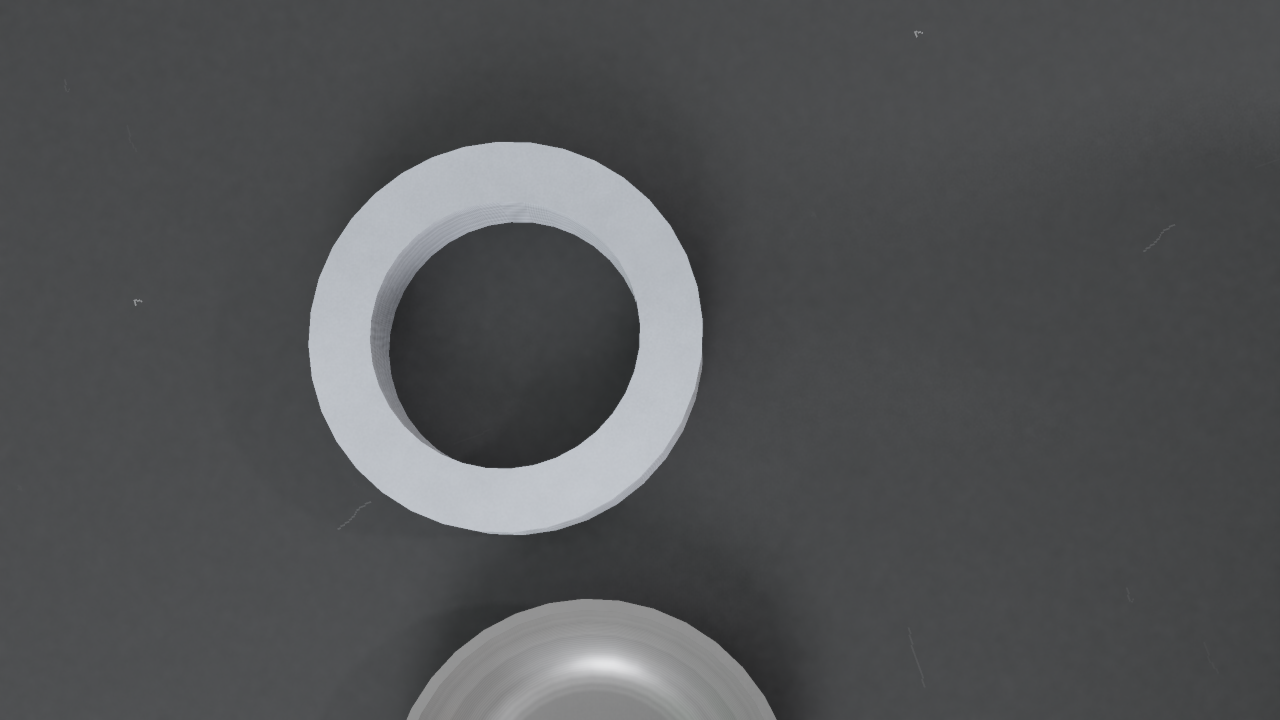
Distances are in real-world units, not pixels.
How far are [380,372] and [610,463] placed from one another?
72 millimetres

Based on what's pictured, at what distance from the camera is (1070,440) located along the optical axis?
1.340 ft

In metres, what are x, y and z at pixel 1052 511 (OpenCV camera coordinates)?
(0.118, 0.043, 0.406)

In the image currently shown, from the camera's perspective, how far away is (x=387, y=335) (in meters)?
0.419

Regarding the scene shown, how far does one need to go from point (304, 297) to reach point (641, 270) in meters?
0.105

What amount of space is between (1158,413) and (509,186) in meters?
0.197

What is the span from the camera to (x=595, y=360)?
41.9 cm

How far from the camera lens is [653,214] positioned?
400mm

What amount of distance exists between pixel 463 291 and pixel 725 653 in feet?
0.432

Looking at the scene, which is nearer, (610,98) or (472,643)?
(472,643)

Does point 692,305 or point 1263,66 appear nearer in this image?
point 692,305

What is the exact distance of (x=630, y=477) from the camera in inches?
15.31

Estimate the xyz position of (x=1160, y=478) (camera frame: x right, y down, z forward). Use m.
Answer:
(0.149, 0.034, 0.406)

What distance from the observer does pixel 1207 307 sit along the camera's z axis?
41.2cm

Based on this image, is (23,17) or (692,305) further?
(23,17)

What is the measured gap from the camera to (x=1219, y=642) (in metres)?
0.398

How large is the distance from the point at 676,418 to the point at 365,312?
9.3 cm

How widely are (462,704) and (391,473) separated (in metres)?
0.067

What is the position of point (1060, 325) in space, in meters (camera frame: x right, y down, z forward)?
(0.123, -0.010, 0.414)

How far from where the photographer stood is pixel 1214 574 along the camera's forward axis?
40.1 centimetres

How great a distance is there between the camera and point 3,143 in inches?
17.25
